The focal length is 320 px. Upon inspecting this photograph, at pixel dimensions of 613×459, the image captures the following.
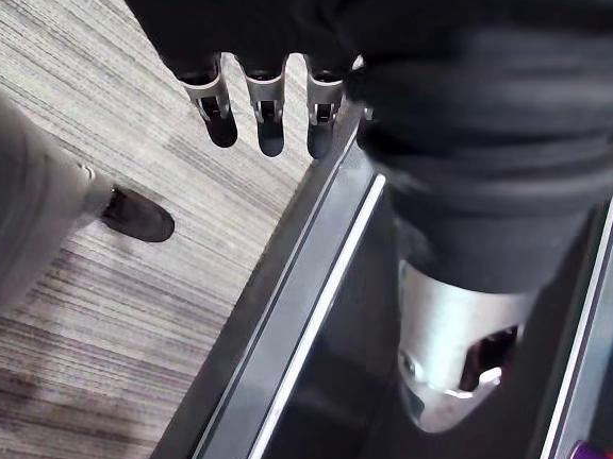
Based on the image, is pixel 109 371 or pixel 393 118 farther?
pixel 109 371

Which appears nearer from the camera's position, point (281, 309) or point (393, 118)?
point (393, 118)

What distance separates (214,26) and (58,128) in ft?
1.75

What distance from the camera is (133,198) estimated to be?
1.660ft

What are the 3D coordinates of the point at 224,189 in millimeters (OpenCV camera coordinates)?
(-155, -76, 608)

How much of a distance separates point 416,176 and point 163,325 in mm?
586

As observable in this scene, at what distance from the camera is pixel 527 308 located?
0.263 feet

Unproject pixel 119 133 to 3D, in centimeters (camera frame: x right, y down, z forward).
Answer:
(-29.9, -15.4, 51.8)

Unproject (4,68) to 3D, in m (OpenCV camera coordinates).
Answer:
(-0.419, -0.224, 0.442)

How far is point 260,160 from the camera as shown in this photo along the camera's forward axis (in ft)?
2.11

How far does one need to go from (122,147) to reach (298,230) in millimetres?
315

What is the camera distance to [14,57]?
0.45m

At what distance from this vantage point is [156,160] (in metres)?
0.55

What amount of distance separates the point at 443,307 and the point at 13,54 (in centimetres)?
63.4

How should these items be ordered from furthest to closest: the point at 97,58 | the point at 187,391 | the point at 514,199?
1. the point at 187,391
2. the point at 97,58
3. the point at 514,199

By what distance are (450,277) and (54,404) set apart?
626mm

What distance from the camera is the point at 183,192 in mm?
571

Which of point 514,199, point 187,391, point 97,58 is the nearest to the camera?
point 514,199

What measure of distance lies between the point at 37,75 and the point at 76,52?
0.212 ft

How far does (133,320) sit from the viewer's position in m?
0.53

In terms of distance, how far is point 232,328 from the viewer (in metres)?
0.57

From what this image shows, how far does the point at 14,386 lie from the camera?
0.45 metres

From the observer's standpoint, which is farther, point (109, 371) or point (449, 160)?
point (109, 371)
